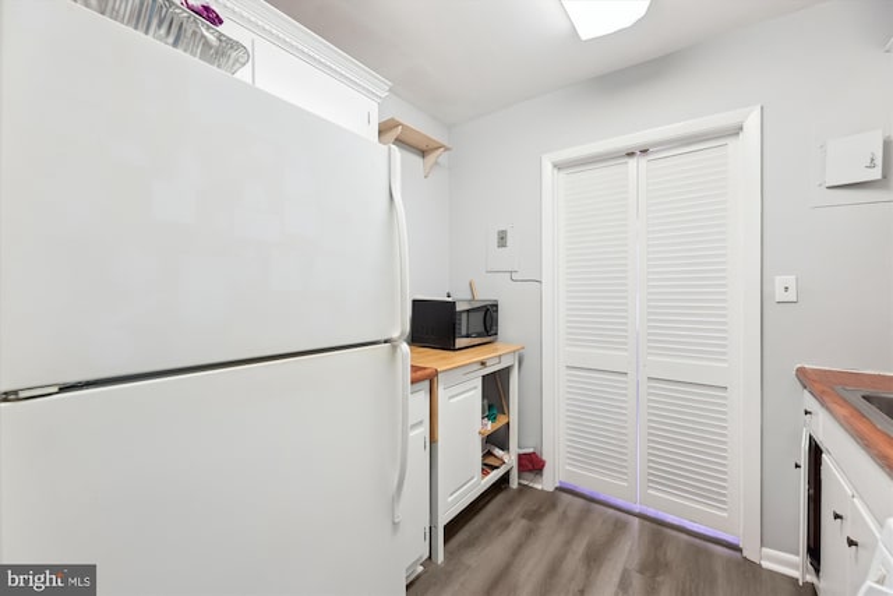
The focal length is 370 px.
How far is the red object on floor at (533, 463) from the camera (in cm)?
226.6
